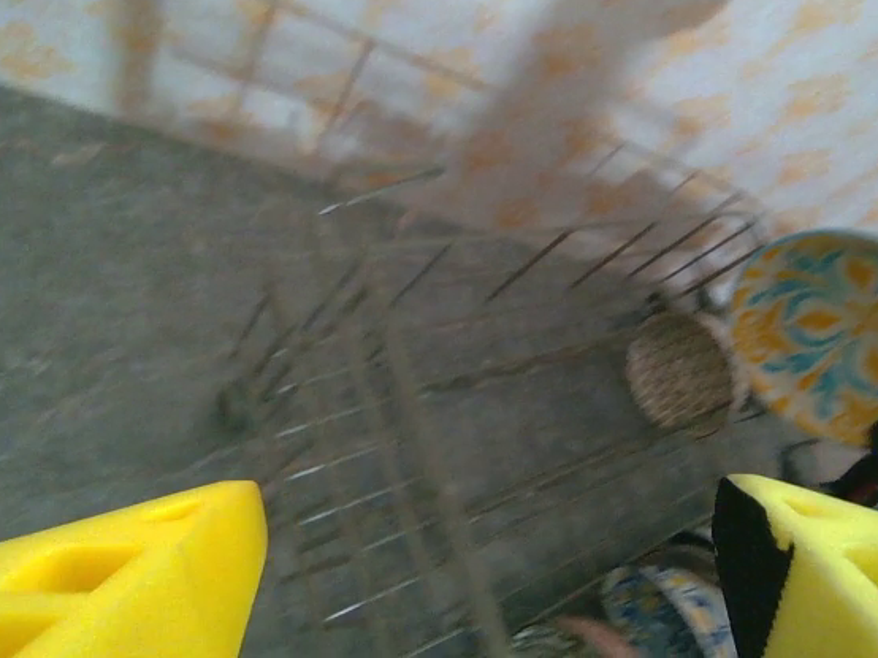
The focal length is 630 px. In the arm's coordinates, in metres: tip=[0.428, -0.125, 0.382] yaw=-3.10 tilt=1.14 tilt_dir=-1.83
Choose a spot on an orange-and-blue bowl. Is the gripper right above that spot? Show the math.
Orange-and-blue bowl: at (843, 321)
Where the gripper would land: (144, 652)
Offset right in the image: about 0.278 m
Offset up in the image: about 0.152 m
Image right, in the arm's axes = (cos(yaw), sin(yaw)) = (cos(-3.10), sin(-3.10)) = (-0.999, -0.042)
Image up, in the arm's axes = (-sin(yaw), cos(yaw)) = (0.042, -0.999)
Move = offset right * image right + offset up * image up = 0.278 * (-0.999, -0.042) + 0.152 * (0.042, -0.999) = (-0.271, -0.164) m
New position = tip + move = (0.428, -0.125) + (-0.271, -0.164) = (0.157, -0.289) m
Length of the move = sqrt((-0.271)^2 + (-0.164)^2) = 0.317 m
Lined up (within 0.02 m)? 0.317 >= 0.02, so no
